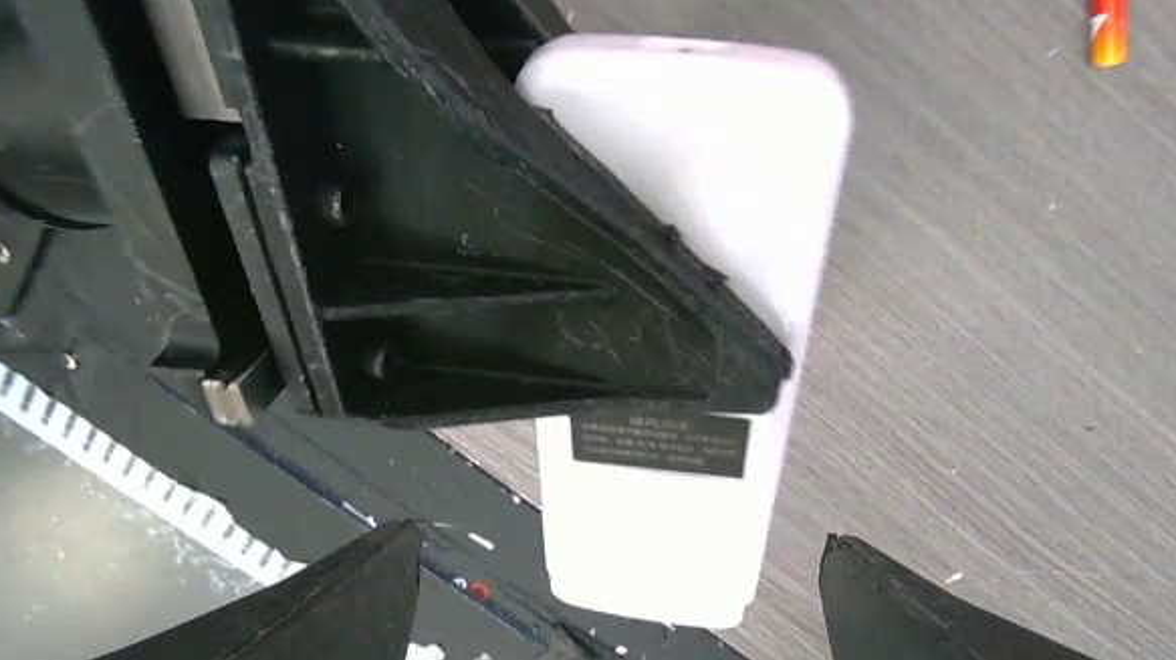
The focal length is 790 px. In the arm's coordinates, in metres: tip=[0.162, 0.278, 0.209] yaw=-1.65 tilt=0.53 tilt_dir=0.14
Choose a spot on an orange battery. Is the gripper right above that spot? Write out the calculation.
Orange battery: at (1110, 17)
Spot straight below the gripper: (634, 491)
Offset right in the picture ≈ 0.139 m
Offset up in the picture ≈ 0.113 m
Picture right, in the arm's axes = (cos(yaw), sin(yaw)) = (cos(-1.65), sin(-1.65)) = (-0.079, -0.997)
Picture up, in the arm's axes = (-sin(yaw), cos(yaw)) = (0.997, -0.079)
Move = offset right * picture right + offset up * picture up = 0.139 * (-0.079, -0.997) + 0.113 * (0.997, -0.079) = (0.102, -0.148) m
Goal = tip + move = (0.162, 0.278) + (0.102, -0.148) = (0.264, 0.130) m
Length of the move = sqrt(0.102^2 + (-0.148)^2) = 0.180 m
Lined up (within 0.02 m)? 0.180 >= 0.02, so no
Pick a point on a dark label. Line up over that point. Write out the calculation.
Dark label: at (680, 441)
Spot straight below the gripper: (634, 491)
Offset right in the picture ≈ 0.010 m
Offset up in the picture ≈ 0.014 m
Picture right, in the arm's axes = (cos(yaw), sin(yaw)) = (cos(-1.65), sin(-1.65)) = (-0.079, -0.997)
Picture up, in the arm's axes = (-sin(yaw), cos(yaw)) = (0.997, -0.079)
Move = offset right * picture right + offset up * picture up = 0.010 * (-0.079, -0.997) + 0.014 * (0.997, -0.079) = (0.013, -0.011) m
Goal = tip + move = (0.162, 0.278) + (0.013, -0.011) = (0.175, 0.267) m
Length of the move = sqrt(0.013^2 + (-0.011)^2) = 0.017 m
Lined up to begin with (within 0.02 m)? 0.017 < 0.02, so yes
